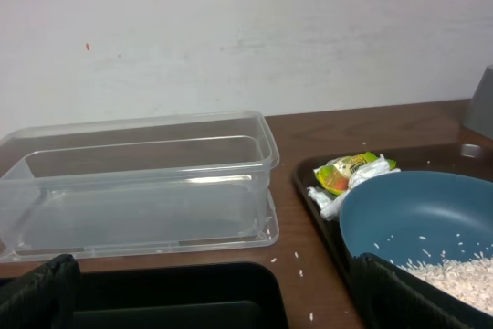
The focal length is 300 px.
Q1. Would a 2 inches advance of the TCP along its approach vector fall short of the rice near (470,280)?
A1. yes

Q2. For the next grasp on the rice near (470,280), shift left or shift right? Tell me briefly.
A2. Confirmed: right.

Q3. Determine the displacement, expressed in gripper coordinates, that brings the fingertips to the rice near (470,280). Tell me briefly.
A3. Shift 8.8 inches right, 5.1 inches down and 4.5 inches forward.

